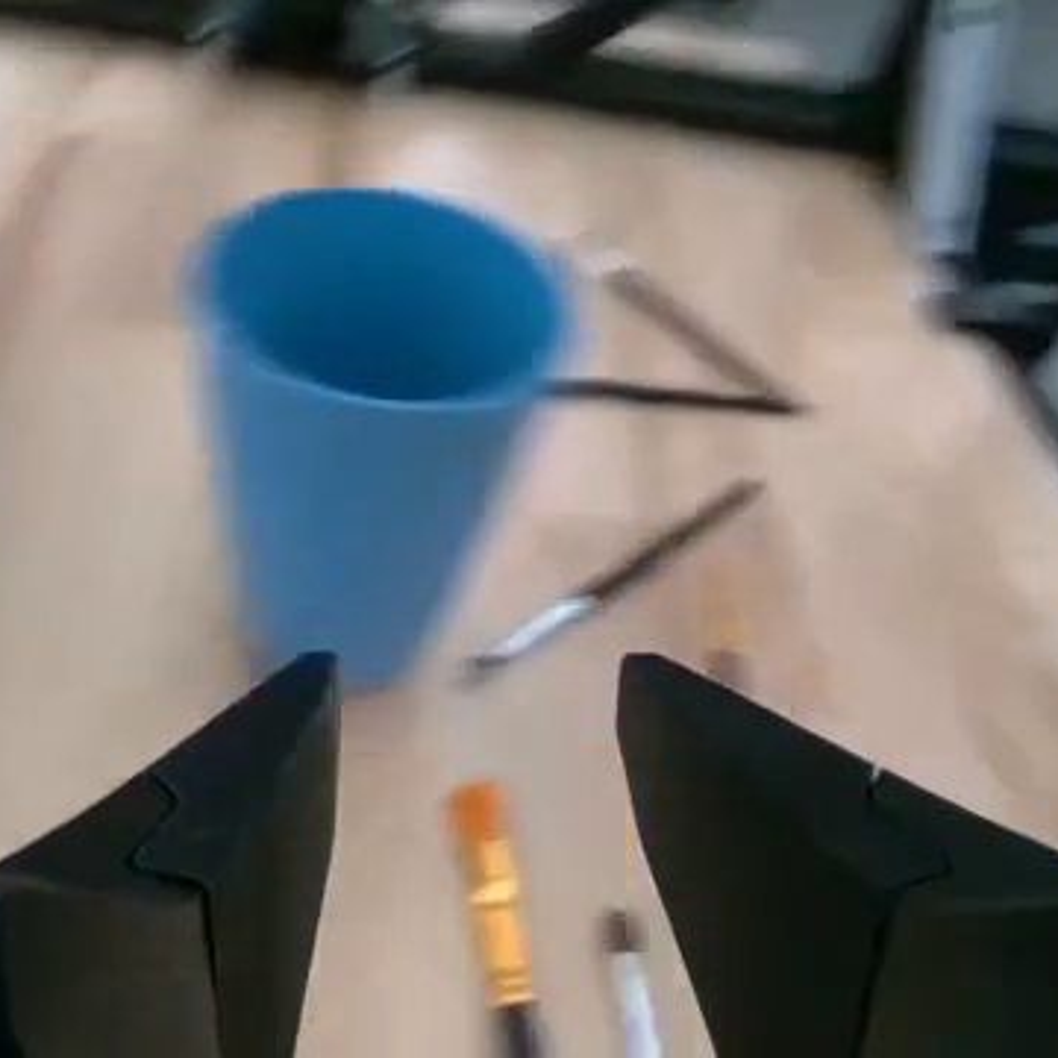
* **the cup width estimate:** 6.7 cm.
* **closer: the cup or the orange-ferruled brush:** The cup.
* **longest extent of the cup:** 13.5 cm.
